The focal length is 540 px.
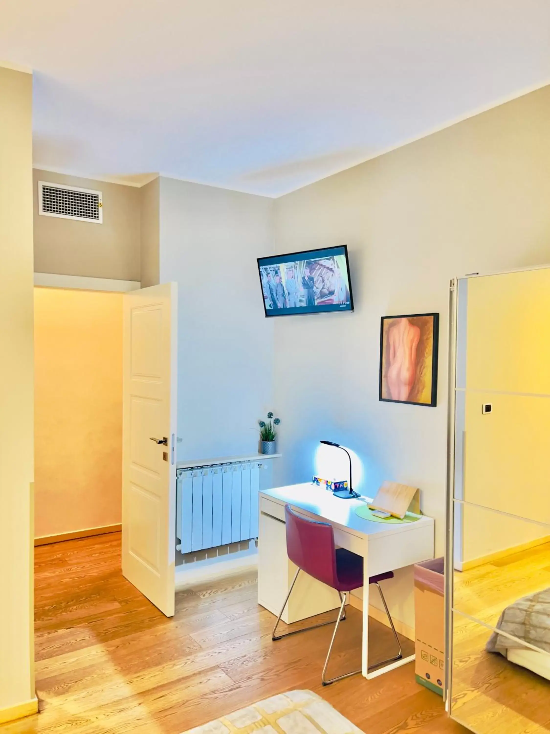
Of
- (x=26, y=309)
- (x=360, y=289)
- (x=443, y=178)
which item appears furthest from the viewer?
(x=360, y=289)

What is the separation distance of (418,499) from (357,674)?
36.1 inches

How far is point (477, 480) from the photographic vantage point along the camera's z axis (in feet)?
7.20

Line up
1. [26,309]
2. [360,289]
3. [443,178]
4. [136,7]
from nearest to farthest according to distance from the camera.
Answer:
[136,7]
[26,309]
[443,178]
[360,289]

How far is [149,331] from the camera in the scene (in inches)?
133

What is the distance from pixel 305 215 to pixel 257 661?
2761 millimetres

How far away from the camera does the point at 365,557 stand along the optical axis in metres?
2.61

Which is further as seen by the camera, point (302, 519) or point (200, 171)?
point (200, 171)

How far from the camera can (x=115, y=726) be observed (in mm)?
2234

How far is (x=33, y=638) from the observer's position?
2.45m

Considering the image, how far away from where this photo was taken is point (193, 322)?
3736 mm

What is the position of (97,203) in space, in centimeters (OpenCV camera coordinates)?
(-118, -109, 359)

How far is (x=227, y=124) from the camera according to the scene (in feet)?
9.09

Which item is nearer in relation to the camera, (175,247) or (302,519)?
(302,519)

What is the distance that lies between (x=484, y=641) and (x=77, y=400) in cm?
361

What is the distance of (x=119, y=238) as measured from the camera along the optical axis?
3686 mm

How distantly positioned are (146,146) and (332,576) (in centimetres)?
253

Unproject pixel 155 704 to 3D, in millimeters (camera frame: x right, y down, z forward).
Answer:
(-527, 1489, 2379)

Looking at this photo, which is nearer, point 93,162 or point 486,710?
point 486,710

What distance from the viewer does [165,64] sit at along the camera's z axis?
2.20 meters

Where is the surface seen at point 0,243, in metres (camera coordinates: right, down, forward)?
(-1.15, -0.52, 2.26)

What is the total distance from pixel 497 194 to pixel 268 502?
2105mm

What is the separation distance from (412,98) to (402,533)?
2090 mm
